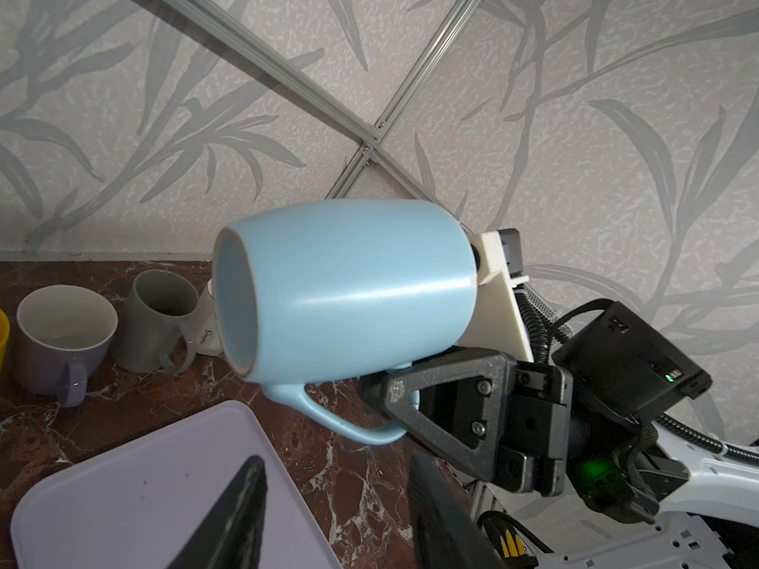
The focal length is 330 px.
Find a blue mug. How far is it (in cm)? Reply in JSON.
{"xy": [346, 280], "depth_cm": 12.3}
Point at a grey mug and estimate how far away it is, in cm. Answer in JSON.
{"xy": [67, 320], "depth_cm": 38.3}
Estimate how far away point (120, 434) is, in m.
0.385
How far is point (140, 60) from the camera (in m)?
0.420
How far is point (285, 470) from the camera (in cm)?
46.7
